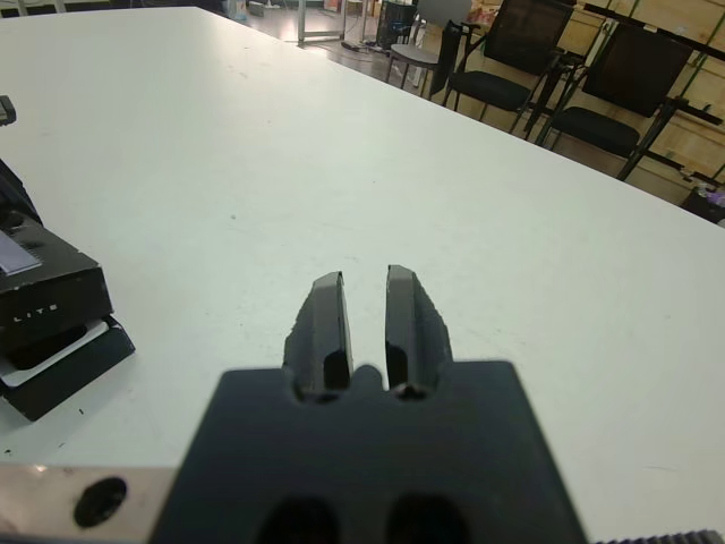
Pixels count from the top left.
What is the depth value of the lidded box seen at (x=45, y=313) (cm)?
approx. 13 cm

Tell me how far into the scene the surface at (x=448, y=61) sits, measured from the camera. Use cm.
approx. 206 cm

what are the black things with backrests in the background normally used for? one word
sitting

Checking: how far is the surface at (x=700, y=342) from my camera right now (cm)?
approx. 26 cm

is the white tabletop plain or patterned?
mostly plain

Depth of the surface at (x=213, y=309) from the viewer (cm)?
approx. 20 cm

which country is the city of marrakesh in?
morocco

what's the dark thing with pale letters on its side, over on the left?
a black box

